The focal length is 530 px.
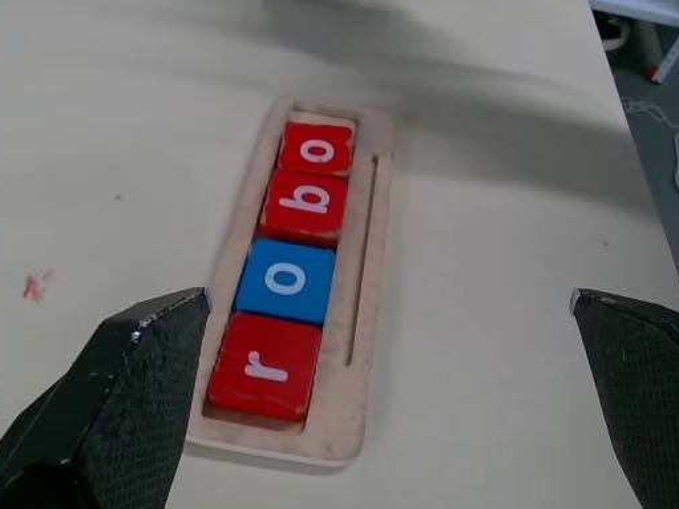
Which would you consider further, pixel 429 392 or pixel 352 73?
pixel 352 73

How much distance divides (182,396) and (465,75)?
255mm

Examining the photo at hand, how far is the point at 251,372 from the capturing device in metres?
0.165

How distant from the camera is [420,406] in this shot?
6.93 inches

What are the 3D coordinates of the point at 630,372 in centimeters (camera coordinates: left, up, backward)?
(-4.6, -1.9, -8.2)

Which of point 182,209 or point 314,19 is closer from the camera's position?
point 182,209

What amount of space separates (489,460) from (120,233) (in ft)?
0.509

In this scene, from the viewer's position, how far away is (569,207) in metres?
0.241

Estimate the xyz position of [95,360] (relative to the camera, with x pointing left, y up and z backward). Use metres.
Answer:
(0.032, -0.014, -0.067)

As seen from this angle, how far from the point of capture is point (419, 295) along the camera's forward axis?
20.2cm

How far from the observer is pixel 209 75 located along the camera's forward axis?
255mm

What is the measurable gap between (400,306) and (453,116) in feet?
0.390

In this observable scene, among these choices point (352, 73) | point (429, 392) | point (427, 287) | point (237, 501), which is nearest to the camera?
point (237, 501)

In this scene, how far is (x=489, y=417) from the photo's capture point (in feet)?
0.580

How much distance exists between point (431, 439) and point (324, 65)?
0.193m

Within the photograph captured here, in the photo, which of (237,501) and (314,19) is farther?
(314,19)

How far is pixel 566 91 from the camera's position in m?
0.296

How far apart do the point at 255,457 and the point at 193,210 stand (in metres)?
0.100

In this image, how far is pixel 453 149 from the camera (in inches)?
9.96

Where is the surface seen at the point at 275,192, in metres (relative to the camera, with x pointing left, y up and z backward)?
(0.025, 0.025, -0.209)

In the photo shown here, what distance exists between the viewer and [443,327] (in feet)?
0.640

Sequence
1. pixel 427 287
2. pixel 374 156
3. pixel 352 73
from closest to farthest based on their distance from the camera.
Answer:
pixel 427 287
pixel 374 156
pixel 352 73

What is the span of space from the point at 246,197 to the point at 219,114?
5.3 cm
